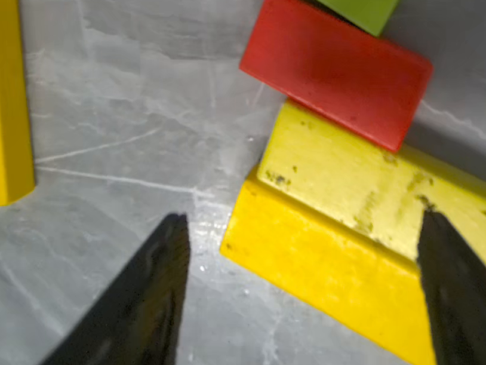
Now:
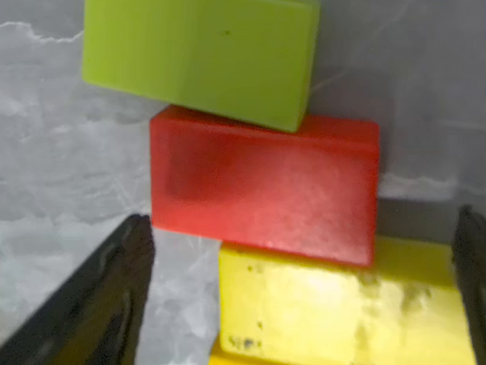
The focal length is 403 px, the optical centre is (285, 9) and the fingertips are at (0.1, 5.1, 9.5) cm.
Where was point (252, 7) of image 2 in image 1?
out of view
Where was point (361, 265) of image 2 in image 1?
[388, 148]
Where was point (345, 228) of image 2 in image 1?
[386, 117]
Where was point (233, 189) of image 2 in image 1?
[313, 61]
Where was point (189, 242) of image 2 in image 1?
[246, 99]
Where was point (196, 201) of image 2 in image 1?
[281, 60]
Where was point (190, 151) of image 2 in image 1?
[293, 22]
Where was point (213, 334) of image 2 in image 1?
[244, 171]
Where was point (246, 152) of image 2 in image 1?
[333, 38]
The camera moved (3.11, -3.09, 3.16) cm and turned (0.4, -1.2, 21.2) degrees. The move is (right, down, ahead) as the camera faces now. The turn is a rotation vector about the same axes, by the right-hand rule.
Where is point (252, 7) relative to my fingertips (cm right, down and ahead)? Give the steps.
Match in image 1: out of view, so can't triangulate
Depth by eye ~ 9.8 cm
Right of the camera = (x - centre x) * depth / focal length = (252 - 285) * 9.8 / 403 = -0.8 cm
Down from the camera = (y - centre y) * depth / focal length = (7 - 9) * 9.8 / 403 = 0.0 cm
From the fingertips = (right, down, depth) - fingertips = (-0.8, 0.0, 9.8) - (0.1, 5.1, 9.5) = (-0.9, -5.1, 0.3) cm
Between the fingers? no
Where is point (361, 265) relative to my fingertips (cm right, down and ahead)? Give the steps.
Match in image 1: (388, 148)
Lens distortion: small
With the camera's turn undone = (388, 148) rotated by (-0.4, 1.2, -21.2) degrees = (441, 103)
Parallax in y = 103 - 265 = -162 px
Pixels from centre = 103 - 9 = 94 px
Depth = (focal length * move down - pixels from centre * move ahead) / parallax = (403 * (-3.09) - 94 * 3.16) / (-162) = (-1245.27 - 297.04) / (-162) = -1542.31 / (-162) = 9.5 cm
Right of the camera ~ 1.8 cm
Down from the camera ~ 5.7 cm
From the fingertips = (right, down, depth) - fingertips = (1.8, 5.7, 9.5) - (0.1, 5.1, 9.5) = (1.7, 0.6, 0.0) cm
Between the fingers? yes
